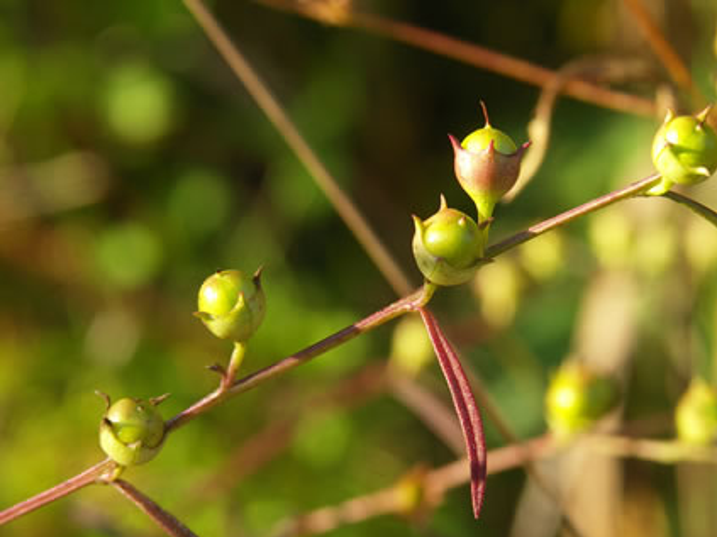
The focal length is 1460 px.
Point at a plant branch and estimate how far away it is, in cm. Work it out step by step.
Position in the image: (300, 356)
Edge pixels: (165, 427), (429, 292)
Span in pixels = √((429 − 165)² + (427 − 292)²) = 297 px
Real span ≈ 2.1 cm
Depth = focal length × real span / span in pixels = 1460 × 2.1 / 297 = 10.3 cm
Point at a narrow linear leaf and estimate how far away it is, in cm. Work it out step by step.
Position in the image: (461, 409)
Edge pixels: (427, 310), (478, 517)
Span in pixels = √((478 − 427)² + (517 − 310)²) = 213 px
Real span ≈ 1.5 cm
Depth = focal length × real span / span in pixels = 1460 × 1.5 / 213 = 10.3 cm
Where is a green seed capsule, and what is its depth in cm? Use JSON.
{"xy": [487, 165], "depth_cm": 10.5}
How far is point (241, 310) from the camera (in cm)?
10.8
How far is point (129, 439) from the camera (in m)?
0.105
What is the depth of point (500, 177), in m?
0.106
